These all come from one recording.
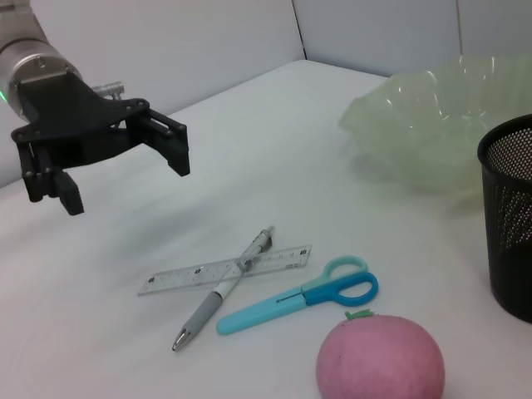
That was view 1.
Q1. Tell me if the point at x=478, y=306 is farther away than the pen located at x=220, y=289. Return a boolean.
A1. False

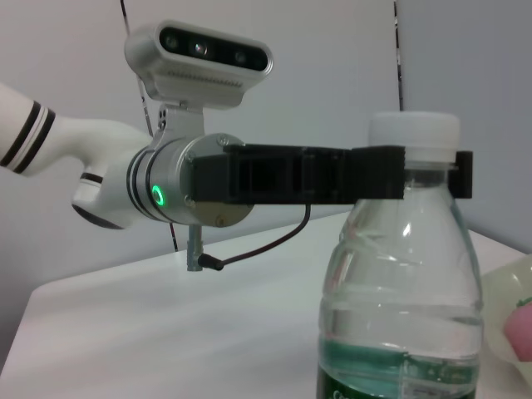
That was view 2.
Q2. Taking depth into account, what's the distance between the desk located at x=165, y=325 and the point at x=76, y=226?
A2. The estimated distance from the point at x=76, y=226 to the desk located at x=165, y=325 is 25.9 centimetres.

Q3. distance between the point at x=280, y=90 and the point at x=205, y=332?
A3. From the point at x=280, y=90 to the point at x=205, y=332 it is 39.7 centimetres.

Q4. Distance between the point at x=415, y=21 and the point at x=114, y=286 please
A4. The direct distance between the point at x=415, y=21 and the point at x=114, y=286 works out to 57.4 centimetres.

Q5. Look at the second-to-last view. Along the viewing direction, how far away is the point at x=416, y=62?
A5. As far as I can tell, the point at x=416, y=62 is 66.2 centimetres from the camera.

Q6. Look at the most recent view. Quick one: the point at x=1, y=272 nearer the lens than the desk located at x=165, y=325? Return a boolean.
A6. False

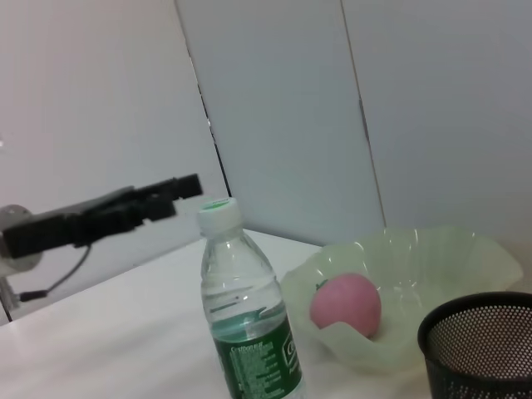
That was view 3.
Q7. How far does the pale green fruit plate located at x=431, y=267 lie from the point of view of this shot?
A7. The pale green fruit plate located at x=431, y=267 has a depth from the camera of 52.3 centimetres.

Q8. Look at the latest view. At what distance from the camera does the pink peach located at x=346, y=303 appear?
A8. Seen from the camera, the pink peach located at x=346, y=303 lies at a depth of 44.6 centimetres.

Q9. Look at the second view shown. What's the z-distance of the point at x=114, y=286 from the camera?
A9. The point at x=114, y=286 lies at roughly 69.0 centimetres from the camera.

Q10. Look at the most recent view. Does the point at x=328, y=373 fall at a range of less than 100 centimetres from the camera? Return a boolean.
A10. True

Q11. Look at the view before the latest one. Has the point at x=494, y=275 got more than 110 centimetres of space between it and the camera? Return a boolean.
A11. False

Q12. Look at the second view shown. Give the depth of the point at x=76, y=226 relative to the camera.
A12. The scene depth at the point at x=76, y=226 is 73.3 centimetres.

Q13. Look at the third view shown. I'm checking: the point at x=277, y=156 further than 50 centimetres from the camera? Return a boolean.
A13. True

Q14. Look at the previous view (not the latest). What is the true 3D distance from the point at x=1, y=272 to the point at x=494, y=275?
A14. The real-world distance between the point at x=1, y=272 and the point at x=494, y=275 is approximately 63.6 centimetres.

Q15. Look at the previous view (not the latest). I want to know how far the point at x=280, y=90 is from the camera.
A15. Looking through the camera, the point at x=280, y=90 is about 76.8 centimetres away.

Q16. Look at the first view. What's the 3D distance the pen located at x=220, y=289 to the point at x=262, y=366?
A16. The distance of the pen located at x=220, y=289 from the point at x=262, y=366 is about 8.4 centimetres.

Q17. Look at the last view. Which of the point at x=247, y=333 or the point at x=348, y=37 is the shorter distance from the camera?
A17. Comparing how far the point at x=247, y=333 and the point at x=348, y=37 are from the camera, the nearer is the point at x=247, y=333.

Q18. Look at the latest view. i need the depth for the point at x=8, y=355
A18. The picture puts the point at x=8, y=355 at a depth of 63.7 centimetres.

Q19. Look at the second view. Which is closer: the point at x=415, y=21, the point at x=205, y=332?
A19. Of the point at x=415, y=21 and the point at x=205, y=332, the camera is closer to the point at x=205, y=332.

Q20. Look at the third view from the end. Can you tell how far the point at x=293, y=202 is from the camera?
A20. The estimated depth of the point at x=293, y=202 from the camera is 50.2 centimetres.

